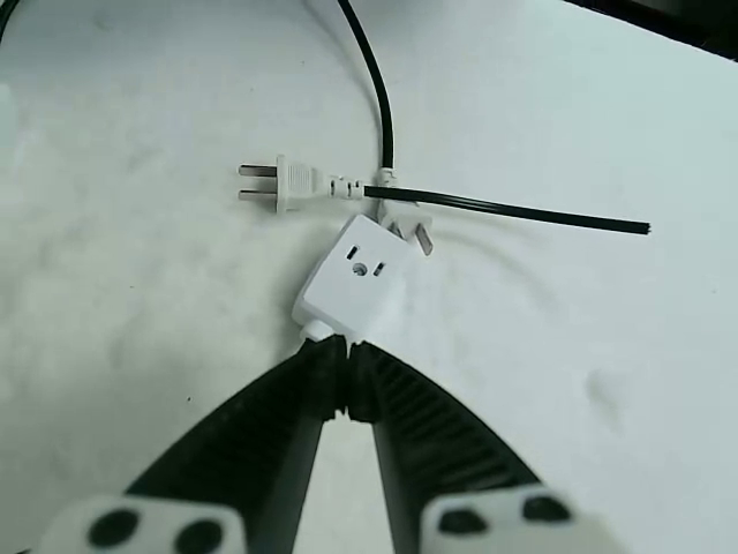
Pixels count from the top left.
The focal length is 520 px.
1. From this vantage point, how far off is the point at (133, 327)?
Approximately 8.0 inches.
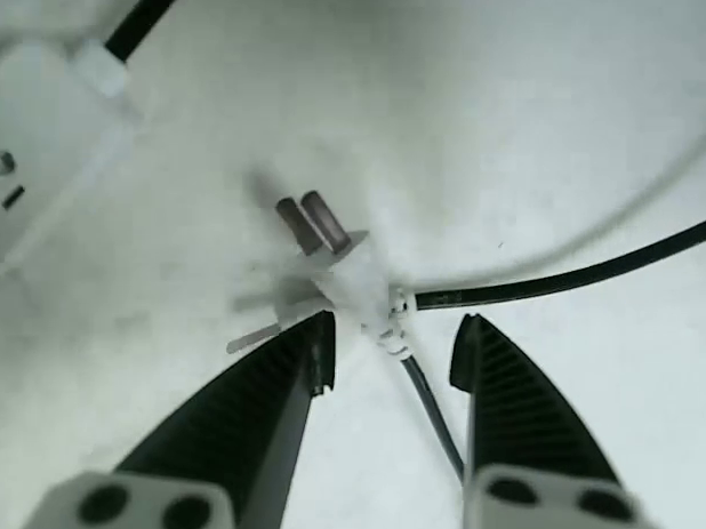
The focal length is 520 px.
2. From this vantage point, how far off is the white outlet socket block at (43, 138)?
Approximately 4.5 inches.
